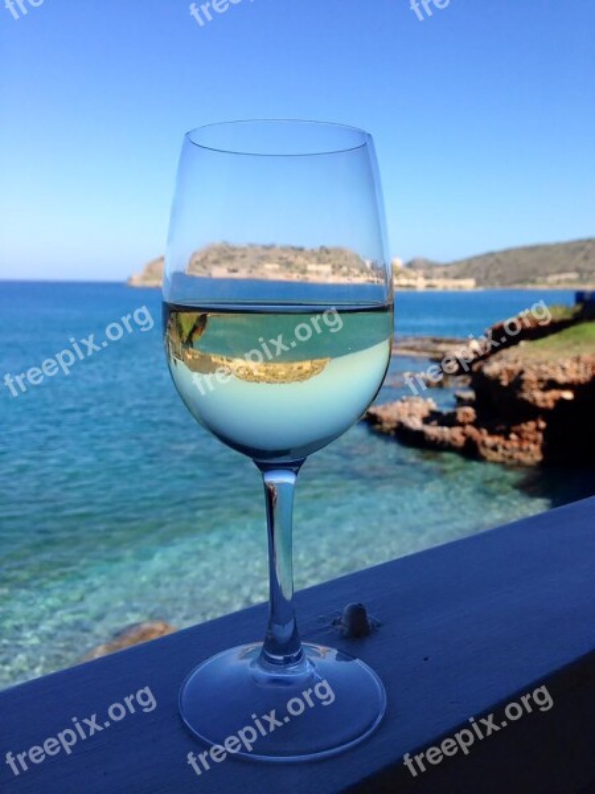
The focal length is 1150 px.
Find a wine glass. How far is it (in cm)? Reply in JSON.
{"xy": [280, 385], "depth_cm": 38.8}
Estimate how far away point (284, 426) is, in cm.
39.5
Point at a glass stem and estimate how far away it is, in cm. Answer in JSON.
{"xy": [282, 569], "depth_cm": 40.2}
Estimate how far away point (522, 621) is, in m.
0.452
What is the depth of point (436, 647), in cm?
43.3
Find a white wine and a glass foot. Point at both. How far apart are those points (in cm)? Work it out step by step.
White wine: at (278, 372), depth ≈ 38.7 cm
Glass foot: at (280, 704), depth ≈ 39.9 cm
Offset across the image ≈ 11.5 cm
Depth offset = 39.9 - 38.7 = 1.2 cm
Total distance = √(offset across the image² + depth offset²) = √(11.5² + 1.2²) = 11.6 cm
